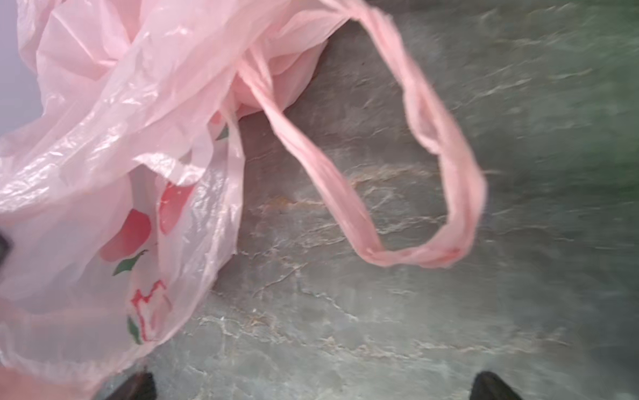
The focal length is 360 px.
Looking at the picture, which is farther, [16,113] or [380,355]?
[16,113]

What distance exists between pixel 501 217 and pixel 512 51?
9.8 cm

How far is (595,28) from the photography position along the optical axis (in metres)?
0.204

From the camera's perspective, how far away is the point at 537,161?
8.03 inches

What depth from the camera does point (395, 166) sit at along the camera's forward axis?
24.7 cm

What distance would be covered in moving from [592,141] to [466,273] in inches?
3.59

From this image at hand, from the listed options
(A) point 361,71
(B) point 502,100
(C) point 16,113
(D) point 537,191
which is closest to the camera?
(D) point 537,191

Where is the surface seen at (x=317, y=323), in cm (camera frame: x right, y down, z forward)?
(-0.1, 7.8, 24.9)

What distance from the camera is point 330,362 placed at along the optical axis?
0.780 feet

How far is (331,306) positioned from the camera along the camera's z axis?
0.247 m

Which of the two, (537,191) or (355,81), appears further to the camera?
(355,81)

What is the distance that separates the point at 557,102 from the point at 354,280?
0.154 m

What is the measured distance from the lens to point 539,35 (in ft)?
0.718

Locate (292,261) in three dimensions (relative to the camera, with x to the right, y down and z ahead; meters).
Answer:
(-0.020, 0.043, 0.272)

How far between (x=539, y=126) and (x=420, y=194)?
0.074 metres

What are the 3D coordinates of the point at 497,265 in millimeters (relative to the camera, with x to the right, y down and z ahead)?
(97, 33, 202)

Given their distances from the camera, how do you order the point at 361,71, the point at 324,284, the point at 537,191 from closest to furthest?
the point at 537,191 → the point at 324,284 → the point at 361,71

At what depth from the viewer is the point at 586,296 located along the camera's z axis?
179mm

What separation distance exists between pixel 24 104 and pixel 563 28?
2.197 ft

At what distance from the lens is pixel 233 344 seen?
282mm

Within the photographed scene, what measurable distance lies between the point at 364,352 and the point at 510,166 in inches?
5.32

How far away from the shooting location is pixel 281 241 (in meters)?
0.282
